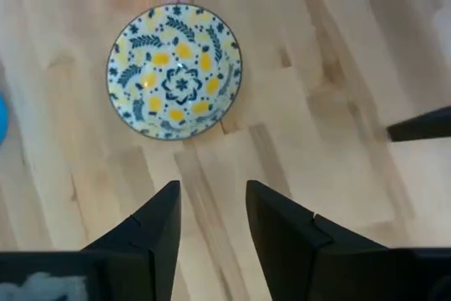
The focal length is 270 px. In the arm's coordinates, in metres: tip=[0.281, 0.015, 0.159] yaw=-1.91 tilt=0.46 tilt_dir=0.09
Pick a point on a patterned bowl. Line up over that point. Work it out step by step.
Patterned bowl: pixel (174, 71)
Going straight down, the gripper lands at: (238, 177)
Gap right in the image: about -0.064 m
Gap up in the image: about 0.108 m
Image right, in the arm's axes = (cos(yaw), sin(yaw)) = (cos(-1.91), sin(-1.91)) = (-0.333, -0.943)
Image up, in the arm's axes = (-sin(yaw), cos(yaw)) = (0.943, -0.333)
Move = gap right * image right + gap up * image up = -0.064 * (-0.333, -0.943) + 0.108 * (0.943, -0.333) = (0.123, 0.024) m
New position = tip + move = (0.281, 0.015) + (0.123, 0.024) = (0.404, 0.039) m
Distance to move = sqrt(0.123^2 + 0.024^2) = 0.125 m
Already lined up (within 0.02 m)? 0.125 >= 0.02, so no
